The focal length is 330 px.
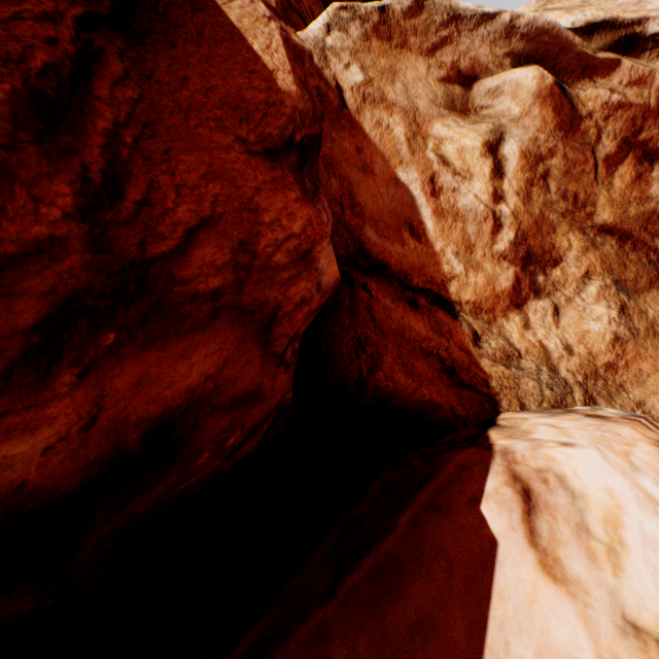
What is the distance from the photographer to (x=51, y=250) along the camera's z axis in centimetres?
217

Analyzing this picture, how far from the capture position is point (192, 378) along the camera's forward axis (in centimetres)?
302

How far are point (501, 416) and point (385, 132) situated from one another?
6.09 metres

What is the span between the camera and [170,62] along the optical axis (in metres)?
3.21

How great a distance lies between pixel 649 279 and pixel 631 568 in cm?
710

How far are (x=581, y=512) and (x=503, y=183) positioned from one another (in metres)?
5.97

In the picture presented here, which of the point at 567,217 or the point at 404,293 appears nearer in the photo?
the point at 404,293

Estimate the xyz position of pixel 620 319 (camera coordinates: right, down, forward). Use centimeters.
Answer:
(638, -21, 722)

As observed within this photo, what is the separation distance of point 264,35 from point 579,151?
7002mm

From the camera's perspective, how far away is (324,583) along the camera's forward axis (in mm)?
3680

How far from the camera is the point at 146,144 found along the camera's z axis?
2.92 meters

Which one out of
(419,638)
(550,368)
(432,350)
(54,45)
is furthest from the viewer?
(550,368)

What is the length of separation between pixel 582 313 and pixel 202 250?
7.97 metres

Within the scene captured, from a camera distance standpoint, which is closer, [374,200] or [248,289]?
[248,289]

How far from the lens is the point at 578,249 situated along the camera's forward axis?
7.24 metres

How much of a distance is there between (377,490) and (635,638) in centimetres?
279

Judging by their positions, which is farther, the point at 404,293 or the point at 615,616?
the point at 404,293

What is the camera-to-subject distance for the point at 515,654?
10.2ft

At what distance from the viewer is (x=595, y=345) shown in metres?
7.17

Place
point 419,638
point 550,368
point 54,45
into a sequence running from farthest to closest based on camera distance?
point 550,368, point 419,638, point 54,45

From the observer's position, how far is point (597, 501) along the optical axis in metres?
4.07

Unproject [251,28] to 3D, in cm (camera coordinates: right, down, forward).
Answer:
(-85, -330, 361)

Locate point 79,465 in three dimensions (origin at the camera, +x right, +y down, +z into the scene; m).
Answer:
(-1.98, 1.08, 2.62)
